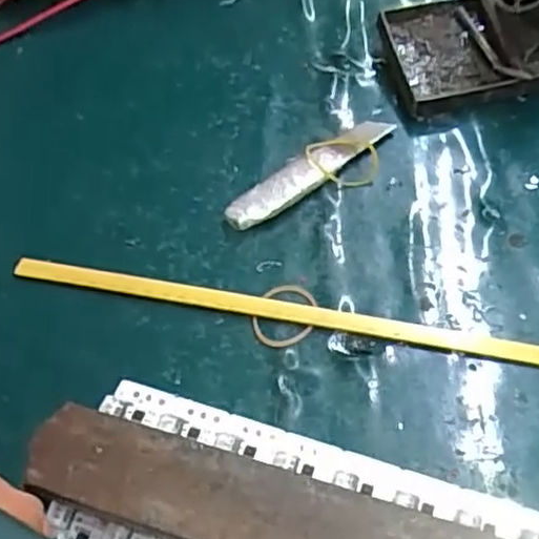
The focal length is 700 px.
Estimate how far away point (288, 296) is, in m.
0.323
